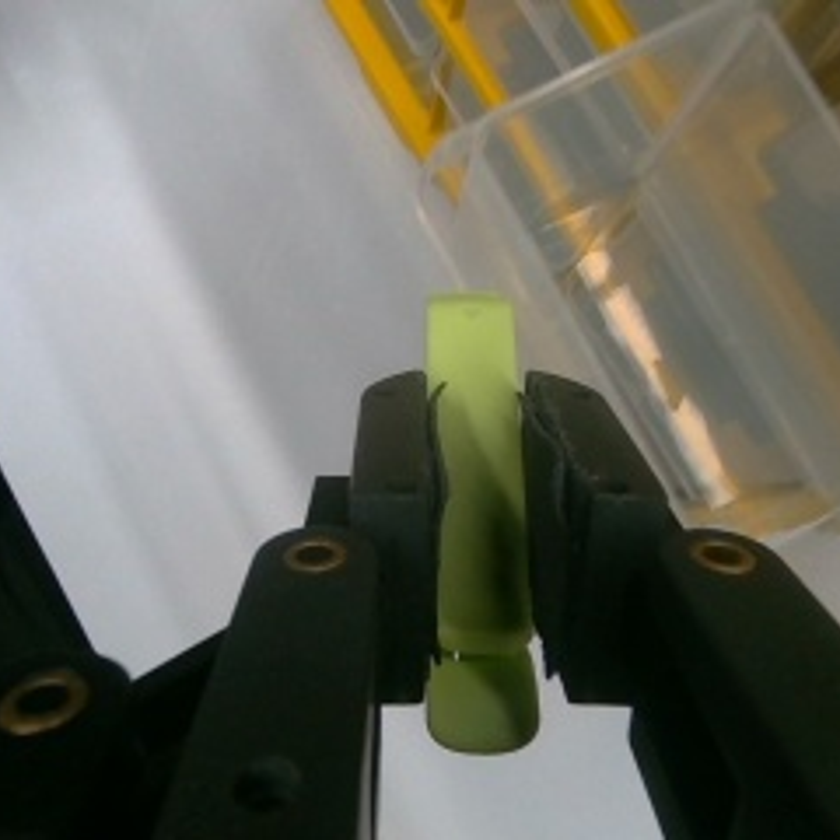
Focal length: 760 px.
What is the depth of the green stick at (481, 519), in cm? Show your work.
Real size ≈ 6.5 cm
Opposite edges: (481, 295), (481, 754)
Size in the image = 754 - 295 = 459 px
Distance from the camera = focal length × real size / size in the image = 760 × 6.5 / 459 = 10.8 cm
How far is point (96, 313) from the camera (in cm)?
42.6
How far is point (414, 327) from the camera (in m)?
0.439
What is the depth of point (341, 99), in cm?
45.5
